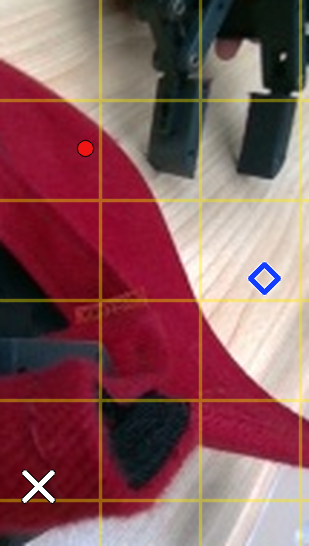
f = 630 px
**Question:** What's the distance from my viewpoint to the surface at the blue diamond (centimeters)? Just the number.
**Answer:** 32.1

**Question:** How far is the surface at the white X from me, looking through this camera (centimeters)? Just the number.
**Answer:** 6.6

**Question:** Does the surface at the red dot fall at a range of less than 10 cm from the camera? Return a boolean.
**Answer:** False

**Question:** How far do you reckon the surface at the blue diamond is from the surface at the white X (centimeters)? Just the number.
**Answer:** 26.4

